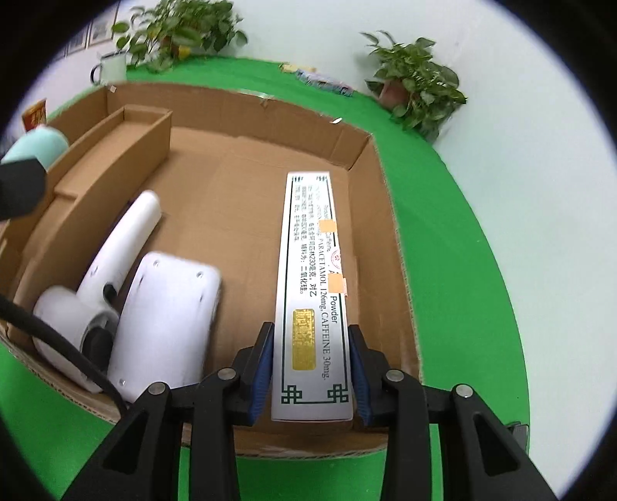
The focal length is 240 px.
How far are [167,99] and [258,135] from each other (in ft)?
0.493

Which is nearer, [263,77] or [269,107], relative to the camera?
[269,107]

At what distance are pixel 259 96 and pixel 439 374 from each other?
0.394 meters

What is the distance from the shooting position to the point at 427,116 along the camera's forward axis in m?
0.594

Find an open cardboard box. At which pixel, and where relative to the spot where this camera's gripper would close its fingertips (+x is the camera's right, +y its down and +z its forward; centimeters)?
(231,108), offset (-10.6, -24.4, 12.1)

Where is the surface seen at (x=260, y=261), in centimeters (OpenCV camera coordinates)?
(-4.3, -0.3, 19.9)

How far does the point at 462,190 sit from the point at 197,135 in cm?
64.3

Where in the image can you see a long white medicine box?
(309, 270)

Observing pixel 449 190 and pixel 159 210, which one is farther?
pixel 449 190

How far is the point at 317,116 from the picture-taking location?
0.263 metres

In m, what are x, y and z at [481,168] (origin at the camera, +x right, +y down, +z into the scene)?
(0.458, -0.257, 0.468)

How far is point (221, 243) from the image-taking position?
0.638 ft

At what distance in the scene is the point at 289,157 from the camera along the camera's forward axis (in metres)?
0.291

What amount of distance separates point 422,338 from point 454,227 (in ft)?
0.887

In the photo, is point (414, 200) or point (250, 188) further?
point (414, 200)

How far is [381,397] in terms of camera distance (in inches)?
2.65

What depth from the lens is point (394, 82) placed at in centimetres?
61.0

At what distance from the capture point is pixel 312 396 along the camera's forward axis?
10.2 cm

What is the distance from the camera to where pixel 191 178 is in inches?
8.72
